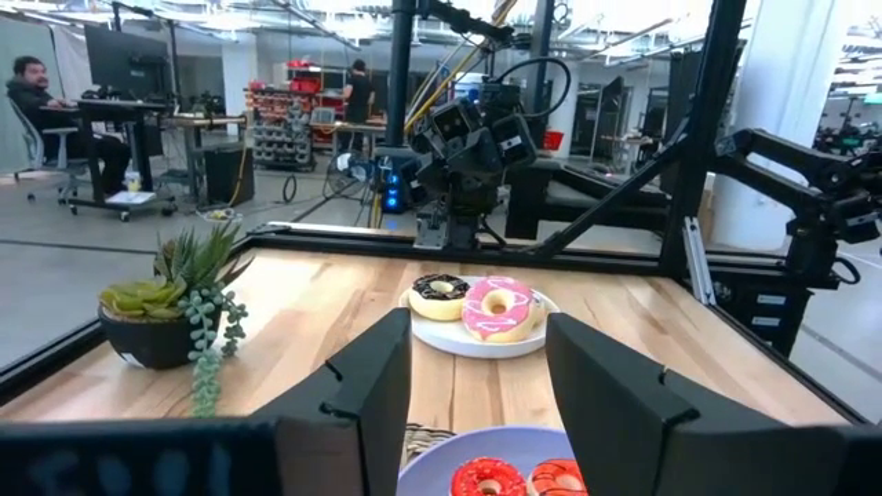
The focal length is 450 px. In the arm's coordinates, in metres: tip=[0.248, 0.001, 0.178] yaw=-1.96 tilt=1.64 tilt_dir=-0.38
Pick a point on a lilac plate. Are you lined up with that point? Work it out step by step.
Lilac plate: at (525, 447)
Going straight down, the gripper lands: below the picture
Gap right in the picture ≈ 0.057 m
Gap up in the picture ≈ 0.164 m
Picture right, in the arm's axes = (cos(yaw), sin(yaw)) = (cos(-1.96), sin(-1.96)) = (-0.379, -0.925)
Picture up, in the arm's axes = (-sin(yaw), cos(yaw)) = (0.925, -0.379)
Move = gap right · picture right + gap up · picture up = 0.057 · (-0.379, -0.925) + 0.164 · (0.925, -0.379) = (0.130, -0.115) m
New position = tip + move = (0.248, 0.001) + (0.130, -0.115) = (0.378, -0.114) m
Length of the move = √(0.130² + (-0.115)²) = 0.174 m
Lined up (within 0.02 m)? 0.174 ≥ 0.02, so no
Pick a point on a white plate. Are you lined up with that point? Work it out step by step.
White plate: at (445, 336)
Going straight down, the gripper lands: below the picture
Gap right in the picture ≈ -0.001 m
Gap up in the picture ≈ 0.329 m
Picture right, in the arm's axes = (cos(yaw), sin(yaw)) = (cos(-1.96), sin(-1.96)) = (-0.379, -0.925)
Picture up, in the arm's axes = (-sin(yaw), cos(yaw)) = (0.925, -0.379)
Move = gap right · picture right + gap up · picture up = -0.001 · (-0.379, -0.925) + 0.329 · (0.925, -0.379) = (0.305, -0.124) m
New position = tip + move = (0.248, 0.001) + (0.305, -0.124) = (0.553, -0.123) m
Length of the move = √(0.305² + (-0.124)²) = 0.329 m
Lined up (within 0.02 m)? 0.329 ≥ 0.02, so no
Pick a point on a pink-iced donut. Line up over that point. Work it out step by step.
Pink-iced donut: at (500, 310)
Going straight down, the gripper lands: below the picture
Gap right in the picture ≈ 0.065 m
Gap up in the picture ≈ 0.396 m
Picture right, in the arm's axes = (cos(yaw), sin(yaw)) = (cos(-1.96), sin(-1.96)) = (-0.379, -0.925)
Picture up, in the arm's axes = (-sin(yaw), cos(yaw)) = (0.925, -0.379)
Move = gap right · picture right + gap up · picture up = 0.065 · (-0.379, -0.925) + 0.396 · (0.925, -0.379) = (0.342, -0.210) m
New position = tip + move = (0.248, 0.001) + (0.342, -0.210) = (0.590, -0.209) m
Length of the move = √(0.342² + (-0.210)²) = 0.401 m
Lined up before the move (within 0.02 m)? 0.401 ≥ 0.02, so no
